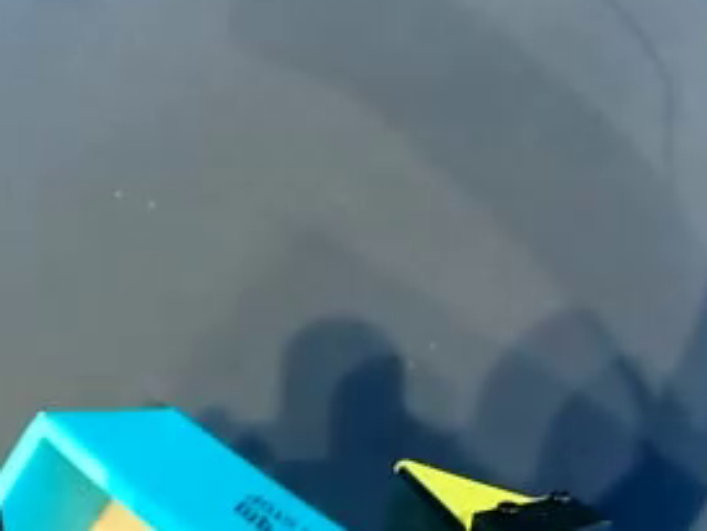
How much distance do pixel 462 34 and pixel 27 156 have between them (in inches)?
13.61

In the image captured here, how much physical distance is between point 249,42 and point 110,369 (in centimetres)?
25.5

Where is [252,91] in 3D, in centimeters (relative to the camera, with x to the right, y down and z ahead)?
(-6.7, -12.2, 36.8)

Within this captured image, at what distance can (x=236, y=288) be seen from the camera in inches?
13.24

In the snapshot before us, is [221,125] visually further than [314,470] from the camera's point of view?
Yes

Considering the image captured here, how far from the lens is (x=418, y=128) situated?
357 millimetres

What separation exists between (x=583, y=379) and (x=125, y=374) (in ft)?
0.960

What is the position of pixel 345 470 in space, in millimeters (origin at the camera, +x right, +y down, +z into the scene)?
(0, 120, 310)

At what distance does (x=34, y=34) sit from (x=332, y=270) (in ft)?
1.109

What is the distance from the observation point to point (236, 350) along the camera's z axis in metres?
0.328

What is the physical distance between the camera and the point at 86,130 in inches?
14.46

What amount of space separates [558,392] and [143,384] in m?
0.261

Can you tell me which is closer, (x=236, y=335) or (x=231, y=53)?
(x=236, y=335)

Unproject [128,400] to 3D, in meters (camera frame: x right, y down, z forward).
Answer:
(-0.141, 0.088, 0.322)

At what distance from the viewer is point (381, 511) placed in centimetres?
30.2

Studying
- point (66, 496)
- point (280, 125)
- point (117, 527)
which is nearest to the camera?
point (66, 496)

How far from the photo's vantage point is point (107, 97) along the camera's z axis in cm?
37.3

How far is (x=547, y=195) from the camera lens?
344mm

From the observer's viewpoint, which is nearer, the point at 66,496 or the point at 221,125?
the point at 66,496

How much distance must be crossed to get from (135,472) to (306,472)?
137mm

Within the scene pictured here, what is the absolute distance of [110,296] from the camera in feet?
1.108

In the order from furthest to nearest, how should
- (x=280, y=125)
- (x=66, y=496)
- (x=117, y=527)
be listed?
1. (x=280, y=125)
2. (x=117, y=527)
3. (x=66, y=496)

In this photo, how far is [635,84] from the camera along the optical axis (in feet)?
1.188
